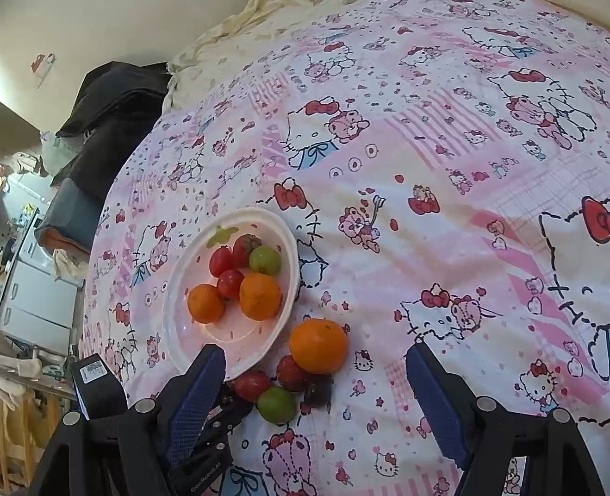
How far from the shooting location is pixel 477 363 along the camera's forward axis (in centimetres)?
14.4

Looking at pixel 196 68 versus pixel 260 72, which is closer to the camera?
pixel 260 72

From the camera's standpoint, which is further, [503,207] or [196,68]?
[196,68]

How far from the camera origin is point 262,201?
325mm

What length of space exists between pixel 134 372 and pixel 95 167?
625mm

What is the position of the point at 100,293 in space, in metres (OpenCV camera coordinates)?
(-0.380, 0.075, 0.425)

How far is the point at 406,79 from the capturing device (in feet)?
0.98

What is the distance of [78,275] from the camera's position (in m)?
0.76

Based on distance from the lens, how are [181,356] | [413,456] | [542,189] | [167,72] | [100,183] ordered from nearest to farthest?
[413,456] → [542,189] → [181,356] → [100,183] → [167,72]

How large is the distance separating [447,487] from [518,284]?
14.3 cm

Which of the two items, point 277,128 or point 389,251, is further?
point 277,128

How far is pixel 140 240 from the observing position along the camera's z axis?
0.46 m

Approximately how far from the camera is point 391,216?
0.23 meters

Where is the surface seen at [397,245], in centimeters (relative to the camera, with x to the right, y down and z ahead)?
(7.5, -0.3, 22.3)

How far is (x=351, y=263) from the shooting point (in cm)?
24.2

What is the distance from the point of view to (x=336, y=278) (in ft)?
0.80

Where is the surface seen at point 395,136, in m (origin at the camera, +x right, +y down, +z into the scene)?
(0.089, -0.113, 0.263)

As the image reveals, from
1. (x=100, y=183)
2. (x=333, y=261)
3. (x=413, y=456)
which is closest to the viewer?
(x=413, y=456)

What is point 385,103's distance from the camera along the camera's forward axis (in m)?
0.29

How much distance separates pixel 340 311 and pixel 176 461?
0.589 feet

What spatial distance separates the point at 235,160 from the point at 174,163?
0.696 feet

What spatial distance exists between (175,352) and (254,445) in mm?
144

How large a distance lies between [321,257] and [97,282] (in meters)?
0.46
